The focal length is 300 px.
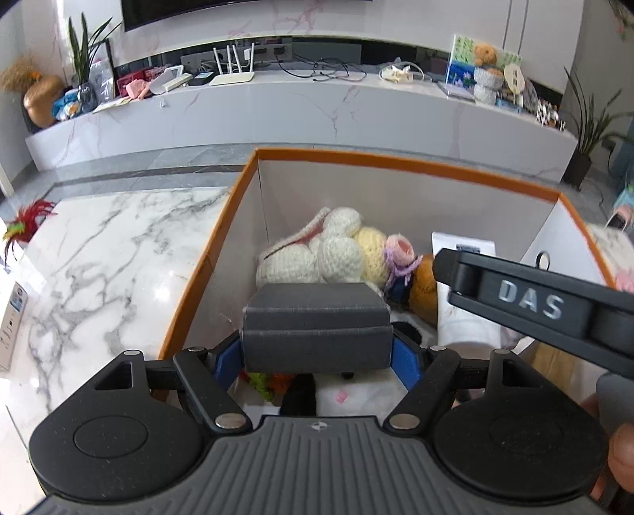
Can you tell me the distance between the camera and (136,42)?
1.026 metres

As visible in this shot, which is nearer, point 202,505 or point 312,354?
point 202,505

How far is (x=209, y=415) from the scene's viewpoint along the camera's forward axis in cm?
6.3

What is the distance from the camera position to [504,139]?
1137 mm

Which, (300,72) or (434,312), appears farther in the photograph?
(300,72)

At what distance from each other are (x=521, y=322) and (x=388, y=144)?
4.401ft

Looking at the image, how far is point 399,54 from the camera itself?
114.8 centimetres

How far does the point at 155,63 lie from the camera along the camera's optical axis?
115.8 centimetres

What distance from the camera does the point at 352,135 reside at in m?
1.240

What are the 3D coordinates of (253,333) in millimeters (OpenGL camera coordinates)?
(-27, -29, -121)

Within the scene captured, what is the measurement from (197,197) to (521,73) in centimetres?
161.9

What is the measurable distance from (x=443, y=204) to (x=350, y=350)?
18.2 centimetres

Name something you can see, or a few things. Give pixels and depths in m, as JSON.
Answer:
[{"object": "dark grey textured case", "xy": [317, 329], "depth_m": 0.119}]

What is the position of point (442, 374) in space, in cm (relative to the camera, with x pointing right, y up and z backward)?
(3.8, -3.3, -8.0)

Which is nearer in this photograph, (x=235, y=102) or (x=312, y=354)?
(x=312, y=354)

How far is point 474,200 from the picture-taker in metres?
0.236

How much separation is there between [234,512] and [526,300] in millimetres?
90

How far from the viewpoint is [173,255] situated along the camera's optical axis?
1.006ft
